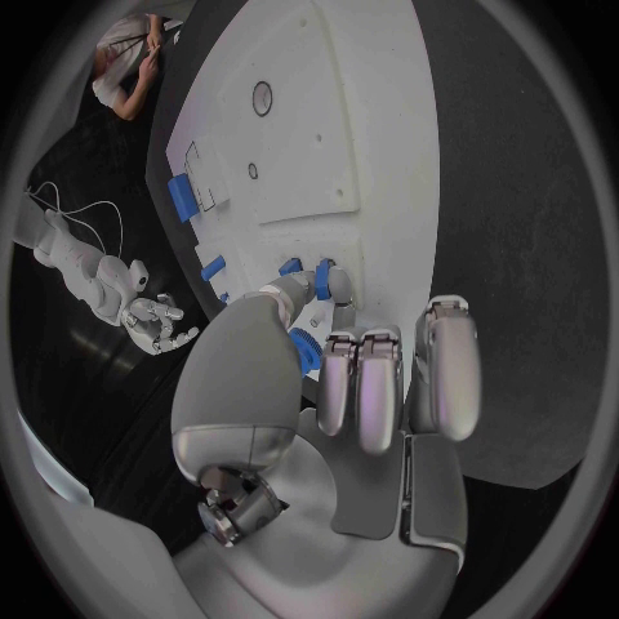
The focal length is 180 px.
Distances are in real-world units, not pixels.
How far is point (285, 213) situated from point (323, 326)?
0.11 m

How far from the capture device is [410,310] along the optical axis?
123 millimetres

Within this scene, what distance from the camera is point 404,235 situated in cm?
9.8

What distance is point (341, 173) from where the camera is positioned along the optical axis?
0.09 m

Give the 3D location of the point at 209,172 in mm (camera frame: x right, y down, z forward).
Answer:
(-112, -122, 151)

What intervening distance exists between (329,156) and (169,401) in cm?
165.1

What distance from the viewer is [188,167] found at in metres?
0.17

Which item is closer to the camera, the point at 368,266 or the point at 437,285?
the point at 437,285

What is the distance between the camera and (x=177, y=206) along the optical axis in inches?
8.16

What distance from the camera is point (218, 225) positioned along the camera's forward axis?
22.4 centimetres

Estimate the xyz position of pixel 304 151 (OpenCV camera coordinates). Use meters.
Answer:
(-0.005, -0.082, 0.096)

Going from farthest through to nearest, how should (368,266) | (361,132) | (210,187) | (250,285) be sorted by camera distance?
1. (250,285)
2. (210,187)
3. (368,266)
4. (361,132)

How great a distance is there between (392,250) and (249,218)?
14.9 cm

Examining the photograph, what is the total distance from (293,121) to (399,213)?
0.08 metres

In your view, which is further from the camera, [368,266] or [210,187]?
[210,187]

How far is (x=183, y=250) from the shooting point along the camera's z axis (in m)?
0.42

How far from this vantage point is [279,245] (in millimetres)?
160

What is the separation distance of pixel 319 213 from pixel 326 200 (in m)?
0.01

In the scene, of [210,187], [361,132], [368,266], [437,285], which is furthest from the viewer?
[210,187]

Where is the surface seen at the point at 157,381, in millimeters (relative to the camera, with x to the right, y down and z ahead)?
(-1220, 444, 1032)

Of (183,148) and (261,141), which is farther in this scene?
(183,148)

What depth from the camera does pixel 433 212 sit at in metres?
0.08

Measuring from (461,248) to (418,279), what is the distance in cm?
3.3
